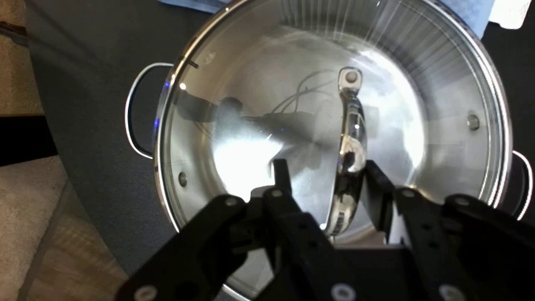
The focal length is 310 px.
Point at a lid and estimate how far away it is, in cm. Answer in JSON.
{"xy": [253, 108], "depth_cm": 31.8}
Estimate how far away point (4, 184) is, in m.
1.161
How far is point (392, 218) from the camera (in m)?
0.125
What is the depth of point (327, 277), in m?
0.073
